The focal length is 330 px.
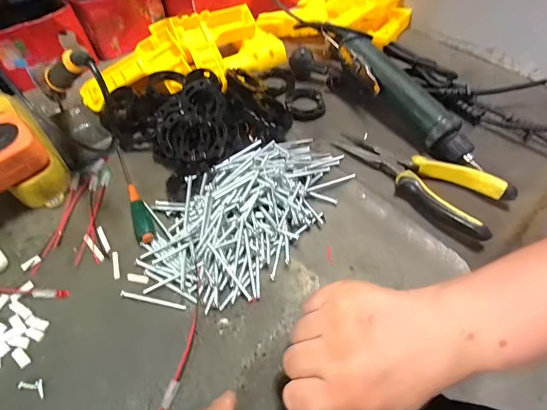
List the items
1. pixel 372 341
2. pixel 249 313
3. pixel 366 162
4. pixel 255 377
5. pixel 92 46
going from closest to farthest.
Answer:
pixel 372 341, pixel 255 377, pixel 249 313, pixel 366 162, pixel 92 46

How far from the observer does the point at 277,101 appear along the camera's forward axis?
1.470 feet

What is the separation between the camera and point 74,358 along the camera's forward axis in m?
0.268

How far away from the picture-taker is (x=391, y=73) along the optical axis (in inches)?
15.97

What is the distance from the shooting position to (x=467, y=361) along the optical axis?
202 mm

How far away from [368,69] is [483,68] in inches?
9.56

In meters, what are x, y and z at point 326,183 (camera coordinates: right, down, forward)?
(0.058, -0.024, 0.365)

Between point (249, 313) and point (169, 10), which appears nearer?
point (249, 313)

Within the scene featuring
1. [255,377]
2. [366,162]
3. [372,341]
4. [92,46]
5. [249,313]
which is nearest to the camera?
[372,341]

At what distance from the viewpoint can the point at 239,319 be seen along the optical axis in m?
0.277

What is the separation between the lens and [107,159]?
0.392 metres

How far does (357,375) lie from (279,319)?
0.318 feet

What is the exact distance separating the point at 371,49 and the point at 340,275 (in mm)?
293

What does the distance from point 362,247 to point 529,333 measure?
0.473ft

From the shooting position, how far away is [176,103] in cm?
38.6

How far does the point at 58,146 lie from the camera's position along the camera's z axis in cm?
40.2

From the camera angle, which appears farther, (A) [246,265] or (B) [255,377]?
(A) [246,265]

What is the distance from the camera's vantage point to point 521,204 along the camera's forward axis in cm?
34.8

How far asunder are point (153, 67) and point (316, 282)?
38.9 centimetres

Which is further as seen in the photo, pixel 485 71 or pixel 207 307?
pixel 485 71

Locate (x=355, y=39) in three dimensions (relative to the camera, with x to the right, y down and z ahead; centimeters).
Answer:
(10.5, -21.1, 42.5)

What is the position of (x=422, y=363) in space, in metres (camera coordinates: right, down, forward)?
(0.088, 0.094, 0.199)

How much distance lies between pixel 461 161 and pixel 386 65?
146 mm
